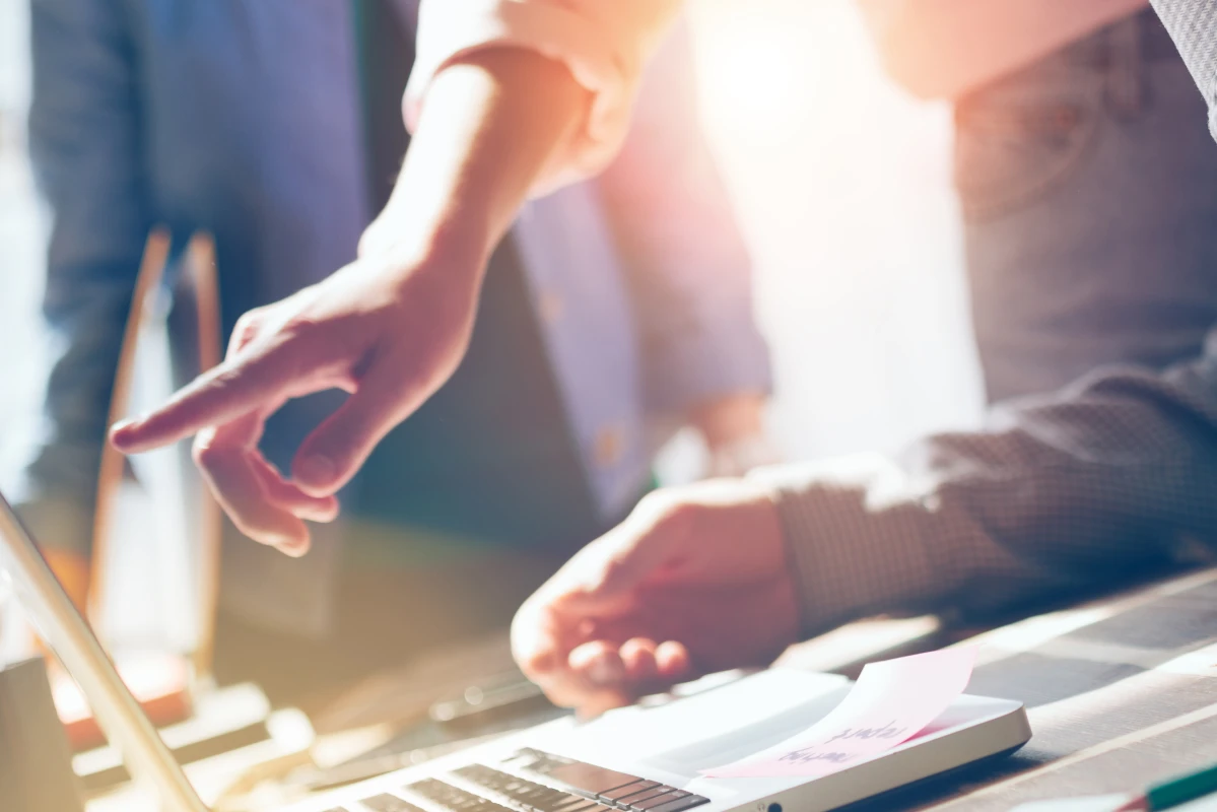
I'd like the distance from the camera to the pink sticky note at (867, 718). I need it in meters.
0.437 m
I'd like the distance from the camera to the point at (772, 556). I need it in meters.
0.642 m
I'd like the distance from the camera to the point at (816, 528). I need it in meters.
0.642 m
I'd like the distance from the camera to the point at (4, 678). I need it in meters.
0.463 m
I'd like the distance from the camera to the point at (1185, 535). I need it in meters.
0.649 m
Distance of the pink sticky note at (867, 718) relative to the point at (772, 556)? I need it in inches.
8.1 in
